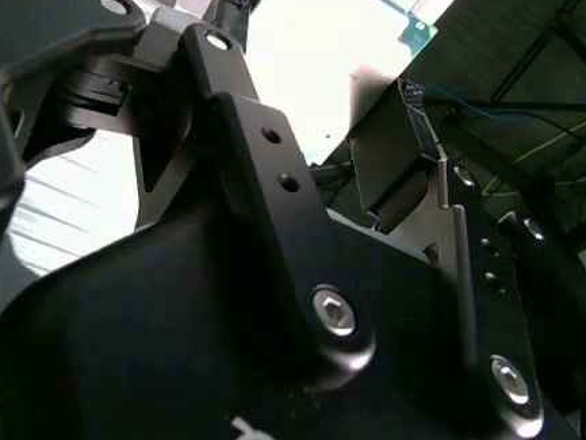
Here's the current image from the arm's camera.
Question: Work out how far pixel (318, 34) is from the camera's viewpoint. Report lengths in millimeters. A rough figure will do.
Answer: about 145 millimeters

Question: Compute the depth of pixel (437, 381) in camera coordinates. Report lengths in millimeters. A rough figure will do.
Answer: about 84 millimeters

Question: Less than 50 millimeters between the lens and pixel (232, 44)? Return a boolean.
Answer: false

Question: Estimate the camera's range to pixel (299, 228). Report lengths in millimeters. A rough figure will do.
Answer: about 79 millimeters

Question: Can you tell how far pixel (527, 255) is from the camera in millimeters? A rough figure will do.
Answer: about 119 millimeters

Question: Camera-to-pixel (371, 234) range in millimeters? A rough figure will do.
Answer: about 101 millimeters

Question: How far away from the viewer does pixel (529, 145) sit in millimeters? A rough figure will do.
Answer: about 1494 millimeters

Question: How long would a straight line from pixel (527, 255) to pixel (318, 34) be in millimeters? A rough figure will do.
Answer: about 77 millimeters

